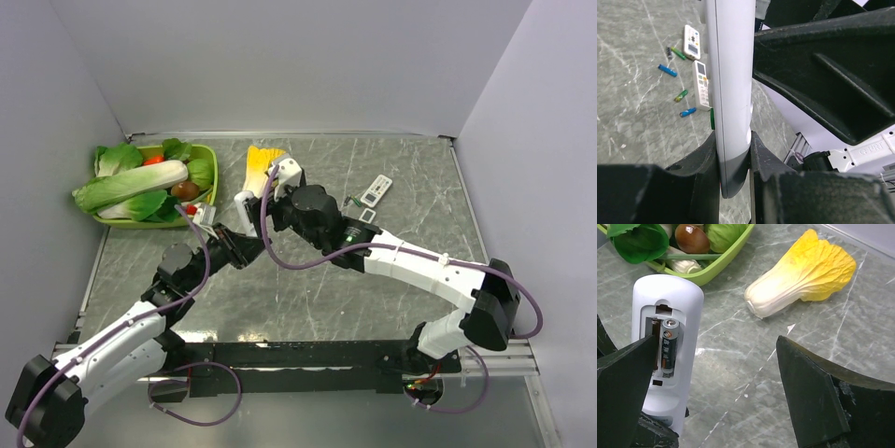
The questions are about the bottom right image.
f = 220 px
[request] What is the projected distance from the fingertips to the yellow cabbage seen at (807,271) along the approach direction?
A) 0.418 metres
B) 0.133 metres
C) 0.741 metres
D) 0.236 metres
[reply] D
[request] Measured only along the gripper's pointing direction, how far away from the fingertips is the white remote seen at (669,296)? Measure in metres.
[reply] 0.009 metres
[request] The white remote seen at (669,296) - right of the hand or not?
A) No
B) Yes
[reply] A
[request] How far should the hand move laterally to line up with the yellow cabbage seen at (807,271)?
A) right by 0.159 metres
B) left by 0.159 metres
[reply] A
